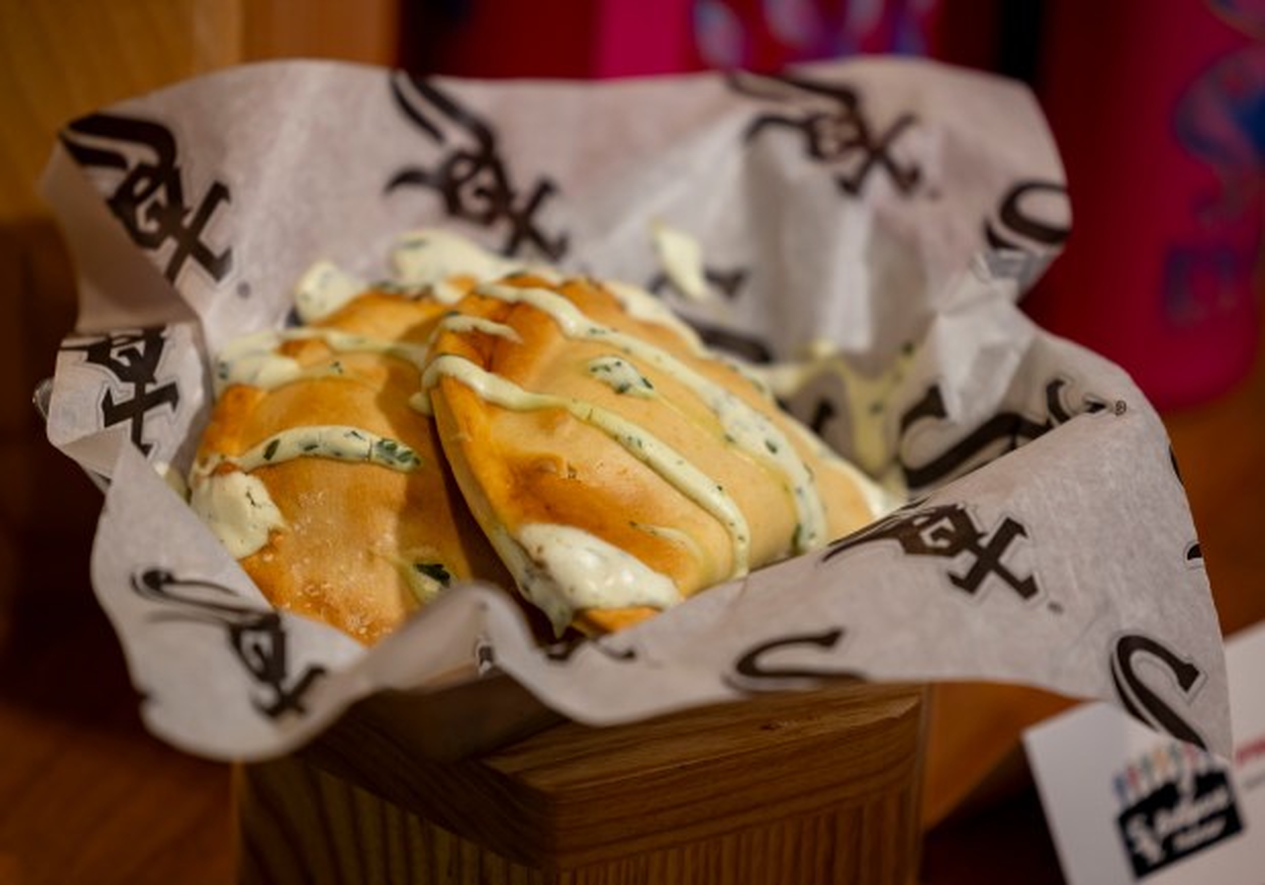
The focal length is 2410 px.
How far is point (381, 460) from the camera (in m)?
0.51
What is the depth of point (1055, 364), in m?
0.55
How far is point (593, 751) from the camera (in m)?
0.46
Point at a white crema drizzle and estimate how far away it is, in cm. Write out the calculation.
Location: (708, 391)
Opposite edges: (487, 285), (822, 505)
Apparent size = √((822 - 487)² + (505 - 285)²) = 401 px
True size ≈ 8.8 cm
Distance = focal length × true size / apparent size = 2410 × 8.8 / 401 = 52.9 cm
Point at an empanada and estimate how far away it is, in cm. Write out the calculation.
Location: (622, 450)
Opposite edges: (434, 352), (810, 548)
Apparent size = √((810 - 434)² + (548 - 352)²) = 424 px
True size ≈ 8.8 cm
Distance = focal length × true size / apparent size = 2410 × 8.8 / 424 = 50.0 cm
